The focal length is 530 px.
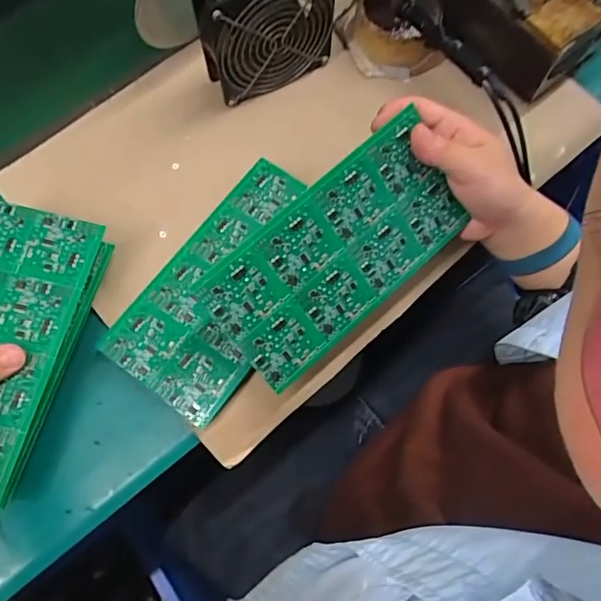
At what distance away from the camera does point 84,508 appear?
415 millimetres

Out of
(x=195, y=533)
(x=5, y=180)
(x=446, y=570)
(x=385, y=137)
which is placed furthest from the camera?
(x=195, y=533)

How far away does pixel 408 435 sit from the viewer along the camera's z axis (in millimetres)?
439

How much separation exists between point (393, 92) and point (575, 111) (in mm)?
182

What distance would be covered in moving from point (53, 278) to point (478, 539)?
34.8 cm

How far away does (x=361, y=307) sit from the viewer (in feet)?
1.40

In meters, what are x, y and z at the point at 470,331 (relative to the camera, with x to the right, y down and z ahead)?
(0.199, 0.036, 0.623)

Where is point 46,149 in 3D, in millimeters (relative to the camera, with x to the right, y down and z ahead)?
(-235, -140, 490)

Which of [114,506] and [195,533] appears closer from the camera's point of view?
[114,506]

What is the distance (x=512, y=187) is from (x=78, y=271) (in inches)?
13.82

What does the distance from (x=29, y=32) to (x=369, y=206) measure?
503 millimetres

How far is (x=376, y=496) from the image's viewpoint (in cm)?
41.1

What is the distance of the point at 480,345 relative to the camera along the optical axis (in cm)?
61.2

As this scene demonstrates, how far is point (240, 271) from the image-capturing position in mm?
381

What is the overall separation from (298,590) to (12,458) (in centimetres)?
24.7

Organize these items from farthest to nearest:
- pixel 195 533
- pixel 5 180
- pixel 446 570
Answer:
pixel 195 533 > pixel 5 180 > pixel 446 570

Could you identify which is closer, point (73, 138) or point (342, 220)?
point (342, 220)

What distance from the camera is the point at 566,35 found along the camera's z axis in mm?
456

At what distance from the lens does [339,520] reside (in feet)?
1.47

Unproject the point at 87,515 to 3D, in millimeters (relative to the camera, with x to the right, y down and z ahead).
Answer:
(-166, 168, 414)

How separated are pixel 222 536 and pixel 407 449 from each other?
25.8 cm

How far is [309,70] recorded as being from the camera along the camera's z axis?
1.725ft

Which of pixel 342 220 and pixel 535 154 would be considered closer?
pixel 342 220
